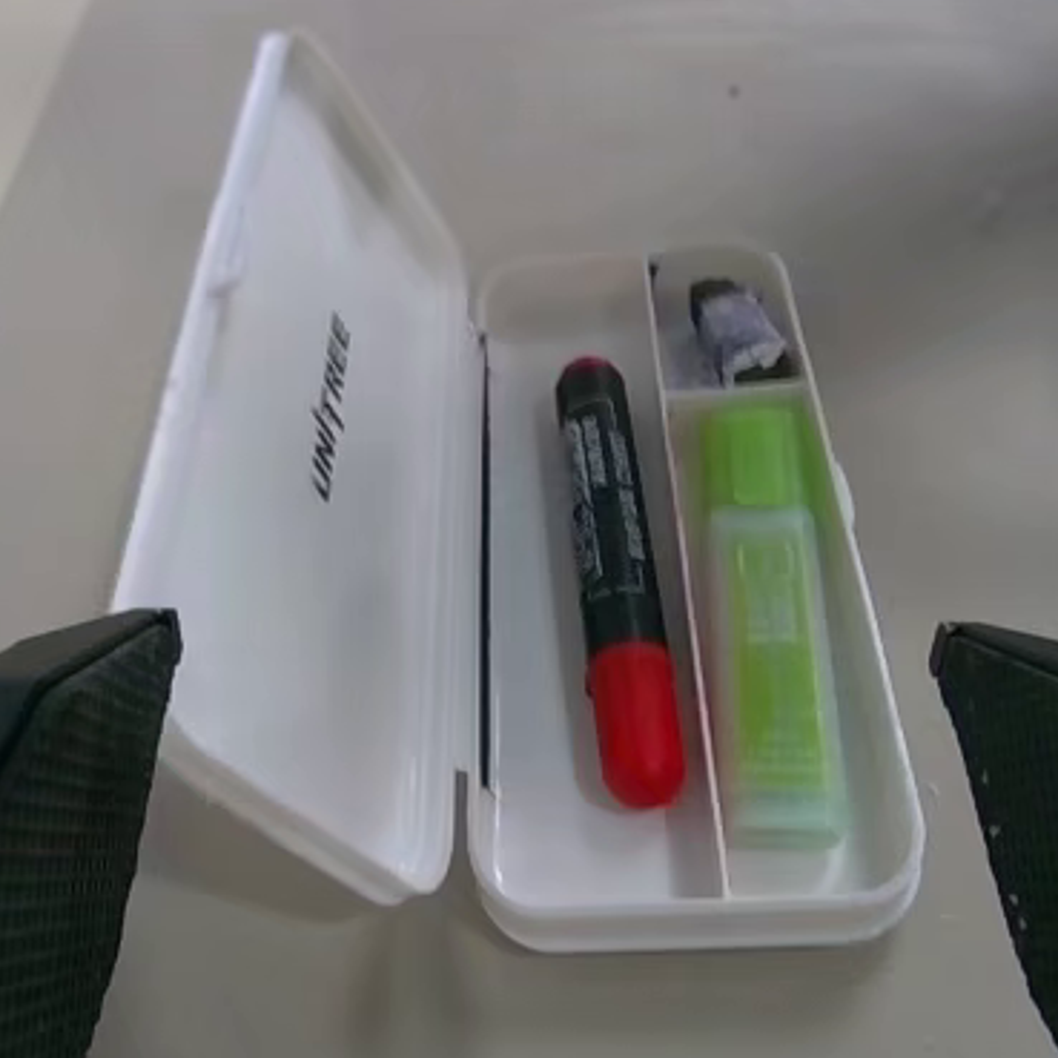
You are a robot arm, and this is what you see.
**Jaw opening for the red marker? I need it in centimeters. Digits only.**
1.6

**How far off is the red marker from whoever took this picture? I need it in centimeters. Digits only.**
25.0

